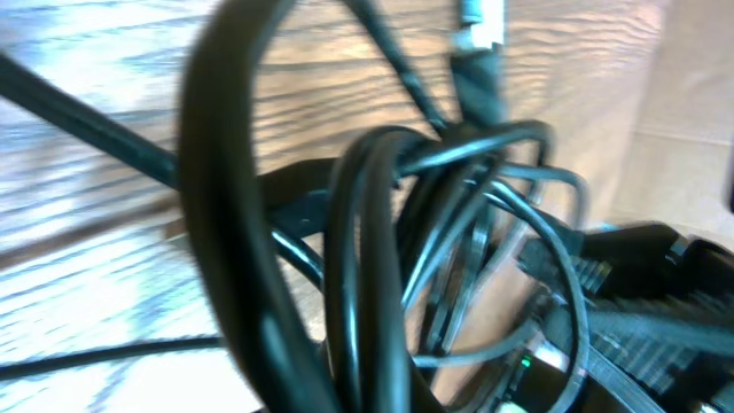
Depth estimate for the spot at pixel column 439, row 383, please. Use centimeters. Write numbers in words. Thirty-six centimetres
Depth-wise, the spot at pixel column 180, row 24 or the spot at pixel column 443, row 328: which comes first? The spot at pixel column 180, row 24
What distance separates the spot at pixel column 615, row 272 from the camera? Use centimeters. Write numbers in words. Nineteen centimetres
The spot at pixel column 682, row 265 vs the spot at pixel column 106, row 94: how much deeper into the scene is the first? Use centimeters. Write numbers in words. Eight centimetres
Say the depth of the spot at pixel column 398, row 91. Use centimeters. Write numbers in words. Nineteen centimetres
